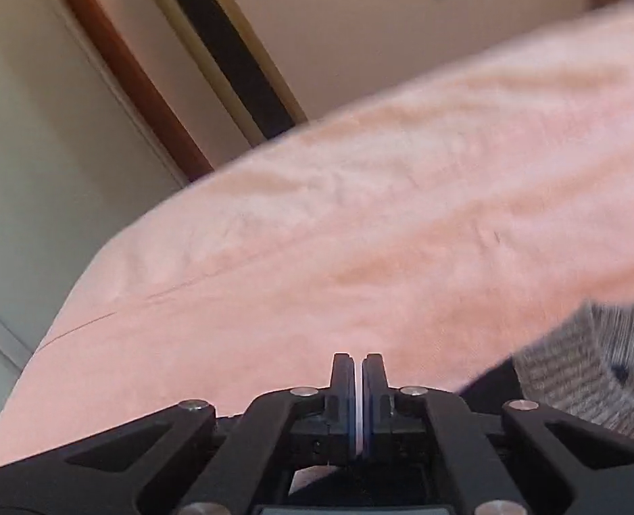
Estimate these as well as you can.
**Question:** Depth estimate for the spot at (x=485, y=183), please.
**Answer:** I'd say 8.8 in.

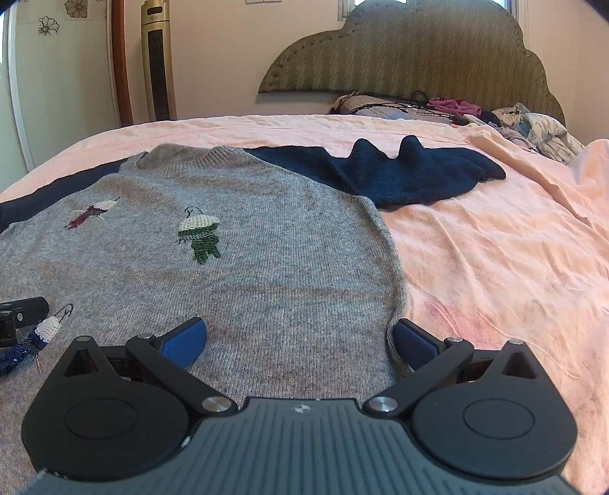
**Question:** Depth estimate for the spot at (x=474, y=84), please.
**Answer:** I'd say 42.2 in.

